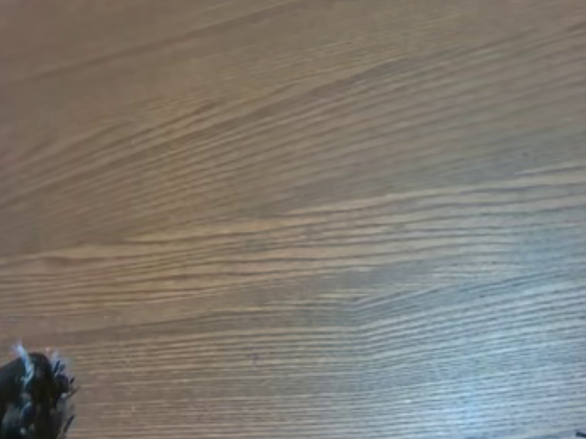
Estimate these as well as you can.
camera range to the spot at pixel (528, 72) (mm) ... 394
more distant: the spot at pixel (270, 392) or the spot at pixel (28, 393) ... spot at pixel (270, 392)
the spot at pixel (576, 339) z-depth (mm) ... 317
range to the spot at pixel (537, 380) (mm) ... 317
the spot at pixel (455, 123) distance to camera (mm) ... 401
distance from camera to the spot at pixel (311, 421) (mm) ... 361
